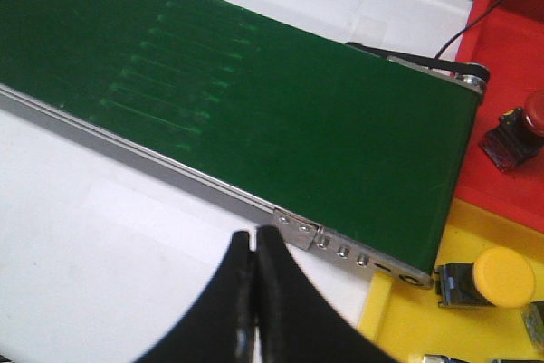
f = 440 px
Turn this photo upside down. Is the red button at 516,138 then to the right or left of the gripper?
left

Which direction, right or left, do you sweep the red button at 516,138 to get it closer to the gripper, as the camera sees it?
left

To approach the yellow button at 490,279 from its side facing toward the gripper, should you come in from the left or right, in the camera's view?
left

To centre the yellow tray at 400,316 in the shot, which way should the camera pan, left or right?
right

